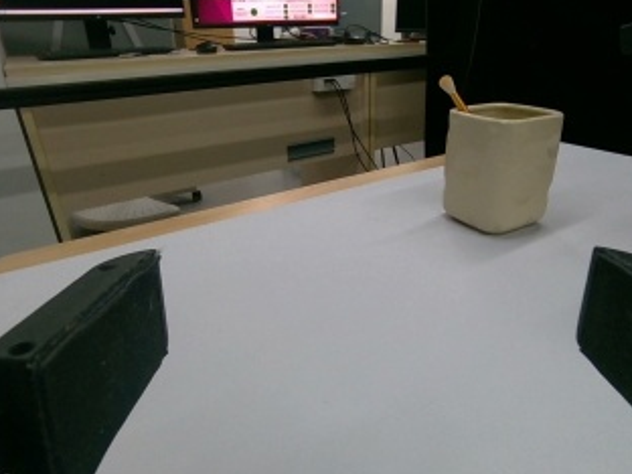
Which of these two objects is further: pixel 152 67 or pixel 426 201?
pixel 152 67

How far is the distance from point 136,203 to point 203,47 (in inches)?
30.04

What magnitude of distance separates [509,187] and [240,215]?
0.275 metres

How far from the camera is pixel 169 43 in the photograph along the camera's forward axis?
185.9 centimetres

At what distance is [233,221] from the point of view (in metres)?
0.471

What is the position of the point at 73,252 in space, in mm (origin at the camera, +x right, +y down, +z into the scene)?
(-251, 16, 459)

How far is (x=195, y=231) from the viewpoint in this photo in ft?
1.473

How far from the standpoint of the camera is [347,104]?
66.32 inches

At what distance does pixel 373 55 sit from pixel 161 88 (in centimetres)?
75.0

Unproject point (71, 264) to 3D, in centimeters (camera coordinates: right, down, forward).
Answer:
(-21.6, 2.4, 39.2)

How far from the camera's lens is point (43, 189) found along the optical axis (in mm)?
1259

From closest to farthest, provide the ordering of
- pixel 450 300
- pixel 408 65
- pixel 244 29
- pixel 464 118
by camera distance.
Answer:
pixel 450 300
pixel 464 118
pixel 408 65
pixel 244 29

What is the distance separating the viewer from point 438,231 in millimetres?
425

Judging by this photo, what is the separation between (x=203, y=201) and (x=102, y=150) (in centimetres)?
88.6

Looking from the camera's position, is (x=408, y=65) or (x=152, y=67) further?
(x=408, y=65)

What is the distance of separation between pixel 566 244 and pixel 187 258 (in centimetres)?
34.3

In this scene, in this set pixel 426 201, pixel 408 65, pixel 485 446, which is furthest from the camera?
pixel 408 65

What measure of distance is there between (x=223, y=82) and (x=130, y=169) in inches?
19.11

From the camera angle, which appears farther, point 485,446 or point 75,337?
point 485,446

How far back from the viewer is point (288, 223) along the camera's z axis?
46.2 cm

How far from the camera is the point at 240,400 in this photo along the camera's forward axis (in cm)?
24.2

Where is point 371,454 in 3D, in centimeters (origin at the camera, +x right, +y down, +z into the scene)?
(2.6, 10.3, 20.6)

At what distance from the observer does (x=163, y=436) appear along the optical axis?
0.221m
